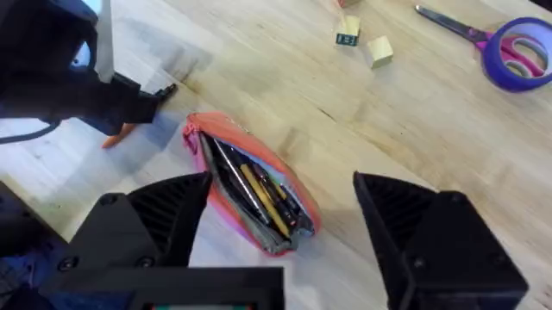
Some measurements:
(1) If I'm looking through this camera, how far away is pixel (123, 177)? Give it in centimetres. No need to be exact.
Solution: 47 cm.
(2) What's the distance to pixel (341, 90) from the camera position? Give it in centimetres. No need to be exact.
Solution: Its depth is about 47 cm.
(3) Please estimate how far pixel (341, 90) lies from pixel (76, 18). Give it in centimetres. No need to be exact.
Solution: Around 33 cm, point to point.
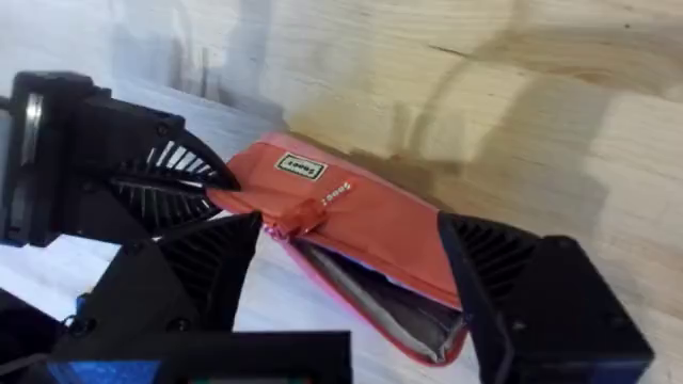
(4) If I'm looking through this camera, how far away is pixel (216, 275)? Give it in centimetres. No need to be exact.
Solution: 13 cm.
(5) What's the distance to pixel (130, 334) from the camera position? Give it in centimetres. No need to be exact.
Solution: Its depth is about 10 cm.
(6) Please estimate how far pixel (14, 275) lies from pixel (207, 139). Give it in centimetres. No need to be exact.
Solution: Around 41 cm, point to point.
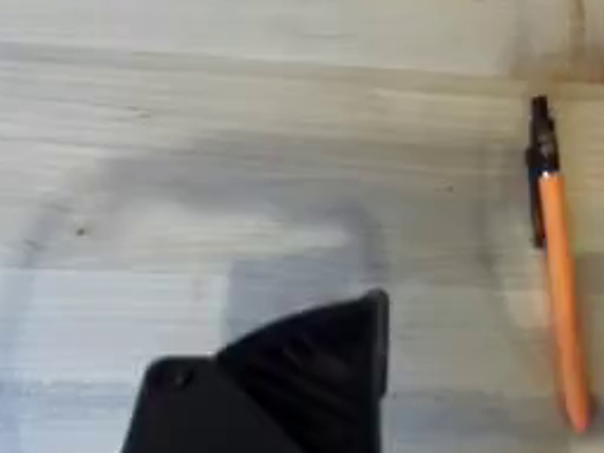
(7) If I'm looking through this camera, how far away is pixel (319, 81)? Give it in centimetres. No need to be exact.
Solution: 37 cm.
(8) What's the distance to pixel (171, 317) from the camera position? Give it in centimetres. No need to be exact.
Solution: Its depth is about 37 cm.
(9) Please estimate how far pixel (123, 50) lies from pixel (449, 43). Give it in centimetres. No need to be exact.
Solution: Around 14 cm, point to point.
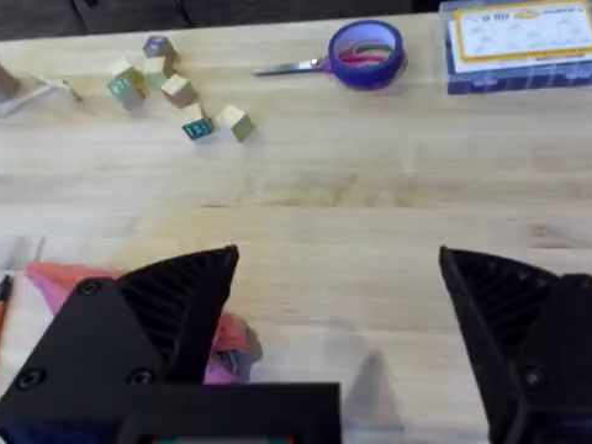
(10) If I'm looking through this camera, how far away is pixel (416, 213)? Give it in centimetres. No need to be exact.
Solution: 48 cm.
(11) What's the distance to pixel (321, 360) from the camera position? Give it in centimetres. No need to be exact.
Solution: Its depth is about 43 cm.
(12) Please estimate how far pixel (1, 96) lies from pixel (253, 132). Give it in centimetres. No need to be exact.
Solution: Around 42 cm, point to point.
